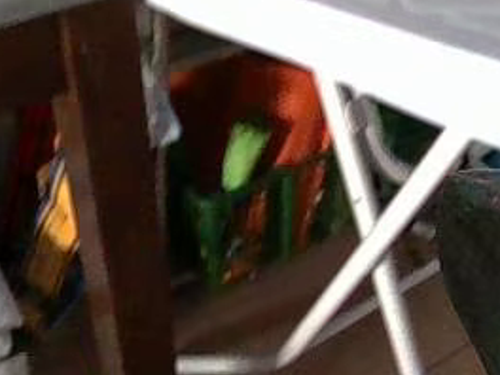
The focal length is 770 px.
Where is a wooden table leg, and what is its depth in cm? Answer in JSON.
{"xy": [99, 114], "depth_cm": 63.9}
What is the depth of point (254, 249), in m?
1.24
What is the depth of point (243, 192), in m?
1.15
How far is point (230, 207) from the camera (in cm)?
114.9
